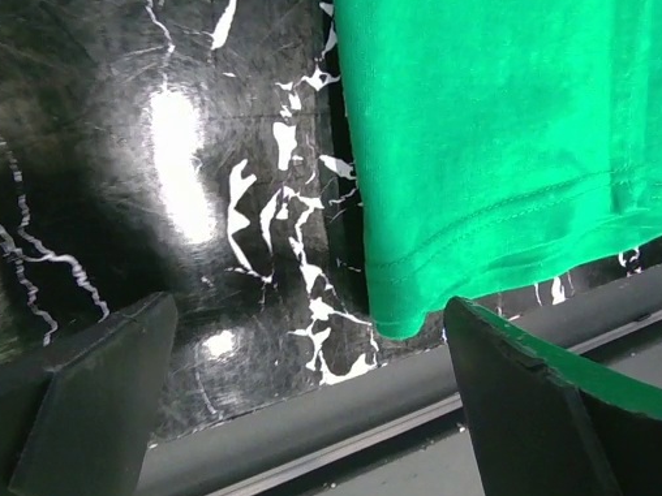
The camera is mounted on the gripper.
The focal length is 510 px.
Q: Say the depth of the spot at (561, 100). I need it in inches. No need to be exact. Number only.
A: 7
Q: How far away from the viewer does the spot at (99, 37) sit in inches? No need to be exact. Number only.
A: 5
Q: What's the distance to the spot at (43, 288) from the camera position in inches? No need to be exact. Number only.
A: 5
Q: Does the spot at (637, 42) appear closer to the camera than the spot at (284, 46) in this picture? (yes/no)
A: No.
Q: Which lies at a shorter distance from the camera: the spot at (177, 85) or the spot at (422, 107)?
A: spot at (177, 85)
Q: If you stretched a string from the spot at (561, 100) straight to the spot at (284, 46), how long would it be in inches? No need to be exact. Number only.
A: 4
